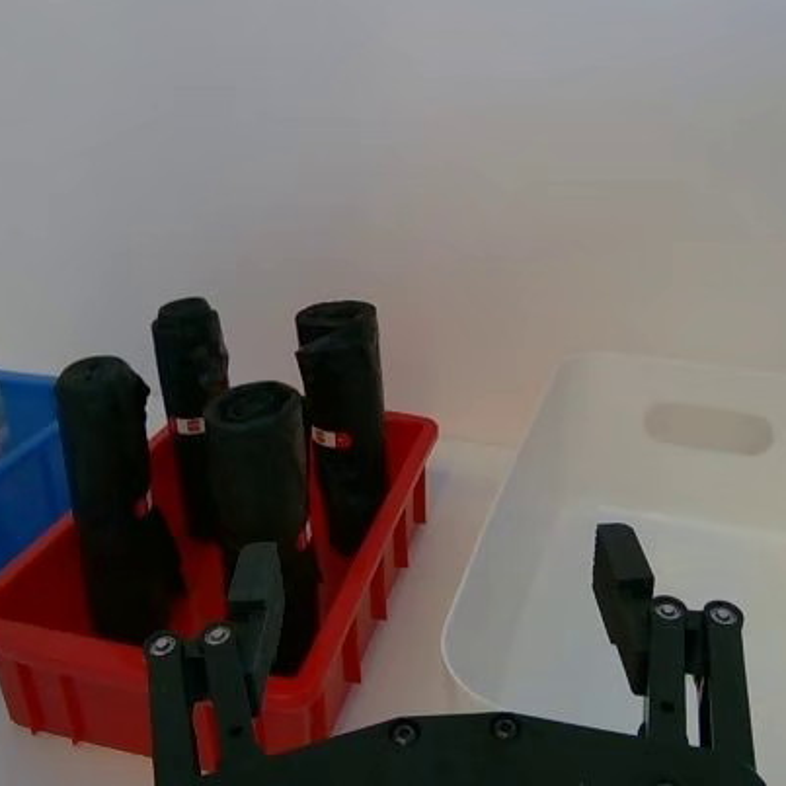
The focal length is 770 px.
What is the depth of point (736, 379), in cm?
47.8
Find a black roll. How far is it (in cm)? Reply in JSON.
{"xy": [131, 562], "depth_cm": 39.4}
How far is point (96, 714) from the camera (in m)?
0.354
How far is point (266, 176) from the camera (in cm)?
58.9
